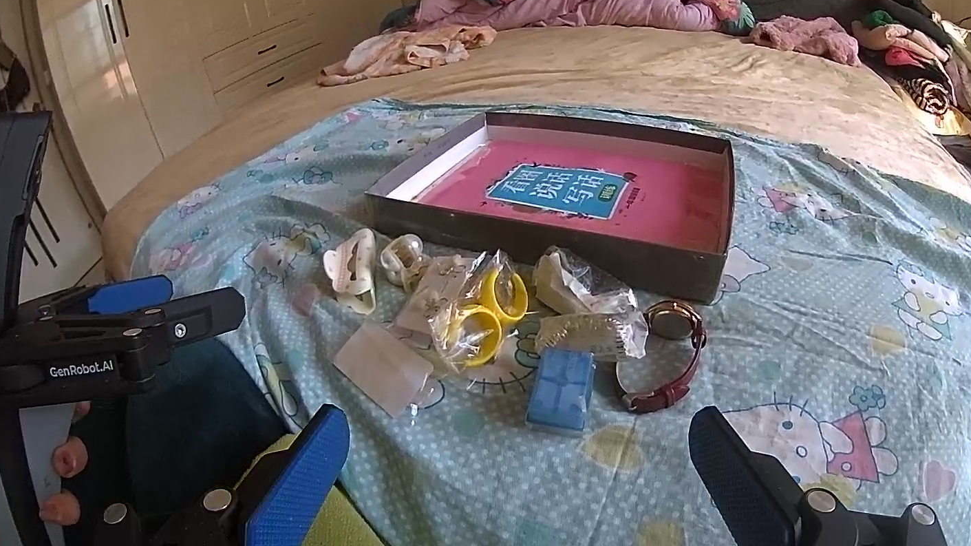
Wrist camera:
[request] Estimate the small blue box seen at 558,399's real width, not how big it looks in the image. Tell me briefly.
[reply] Roughly 3.1 cm.
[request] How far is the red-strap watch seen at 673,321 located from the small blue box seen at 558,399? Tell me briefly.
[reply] Just about 9.8 cm.
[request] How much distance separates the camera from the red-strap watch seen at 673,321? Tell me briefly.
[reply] Maybe 25.9 cm.
